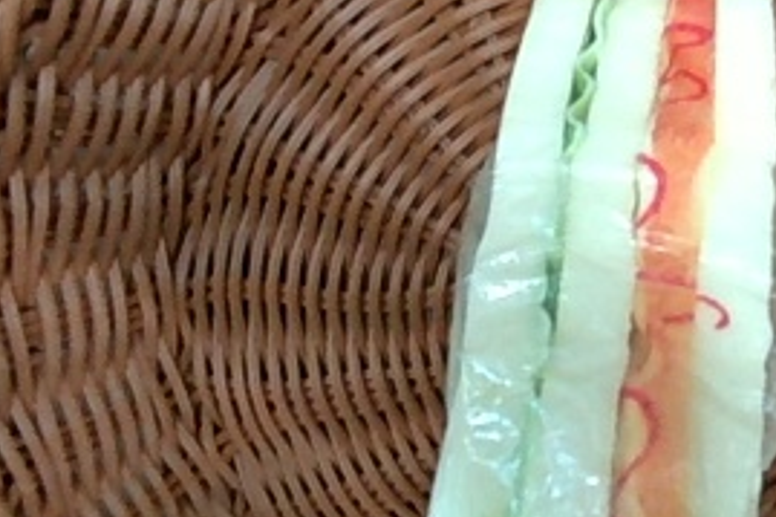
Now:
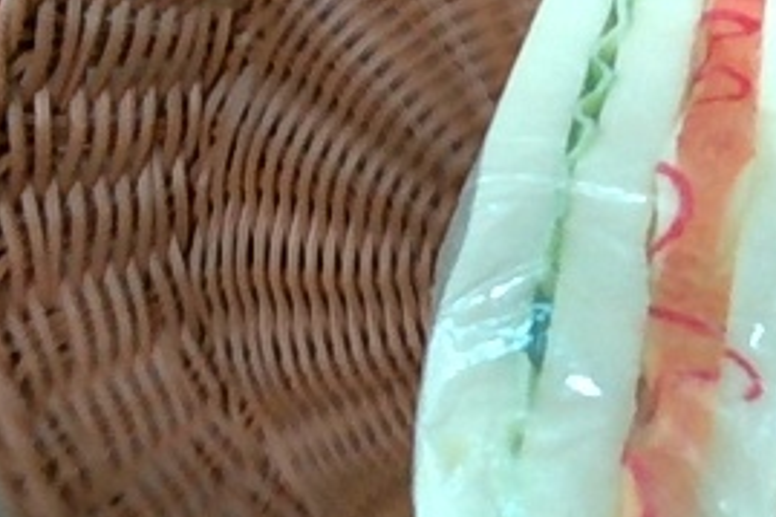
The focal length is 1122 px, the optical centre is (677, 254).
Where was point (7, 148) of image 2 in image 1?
[3, 125]
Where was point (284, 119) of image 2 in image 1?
[299, 124]
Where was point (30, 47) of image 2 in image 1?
[44, 17]
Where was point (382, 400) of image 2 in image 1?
[370, 433]
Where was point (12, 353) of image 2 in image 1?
out of view
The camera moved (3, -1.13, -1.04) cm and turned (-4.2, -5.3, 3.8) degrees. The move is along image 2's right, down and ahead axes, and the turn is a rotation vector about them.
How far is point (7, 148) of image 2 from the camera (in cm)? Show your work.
Same point in image 1: (3, 125)
Lens distortion: small
Without the rotation = (3, 125) rotated by (4.2, 5.3, -3.8) degrees = (122, 89)
Parallax in x = 122 - 7 = 115 px
Pixels from centre = 122 - 677 = -555 px
Depth = (focal length × move right - pixels from centre × move ahead) / parallax = (1122 × 3 - (-555) × (-1.04)) / 115 = (3366 - 577.2) / 115 = 2788.8 / 115 = 24.3 cm
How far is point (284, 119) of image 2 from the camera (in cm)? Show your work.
Same point in image 1: (299, 124)
Lens distortion: small
Without the rotation = (299, 124) rotated by (4.2, 5.3, -3.8) degrees = (398, 66)
Parallax in x = 398 - 284 = 114 px
Pixels from centre = 398 - 677 = -279 px
Depth = (focal length × move right - pixels from centre × move ahead) / parallax = (1122 × 3 - (-279) × (-1.04)) / 114 = (3366 - 290.16) / 114 = 3075.84 / 114 = 27.0 cm
